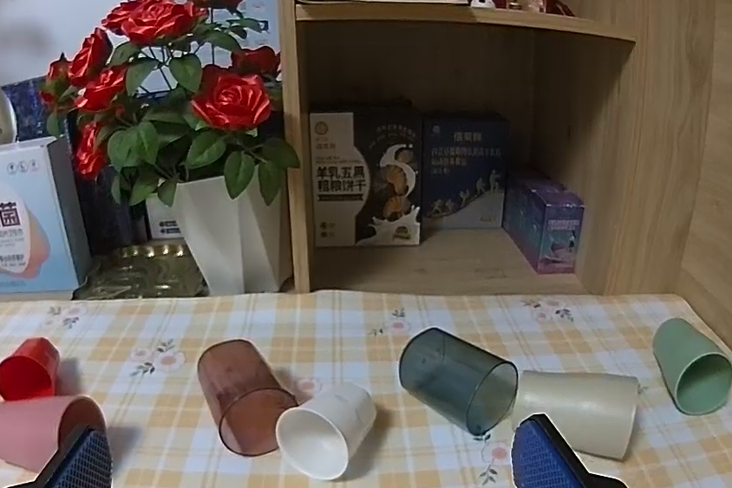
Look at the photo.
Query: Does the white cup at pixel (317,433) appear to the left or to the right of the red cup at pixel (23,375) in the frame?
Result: right
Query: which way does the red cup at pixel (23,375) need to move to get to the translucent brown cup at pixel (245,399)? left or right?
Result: right
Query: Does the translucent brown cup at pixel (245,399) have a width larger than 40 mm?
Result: yes
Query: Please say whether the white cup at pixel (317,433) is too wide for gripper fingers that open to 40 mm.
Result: yes
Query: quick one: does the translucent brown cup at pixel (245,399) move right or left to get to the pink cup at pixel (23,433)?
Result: left
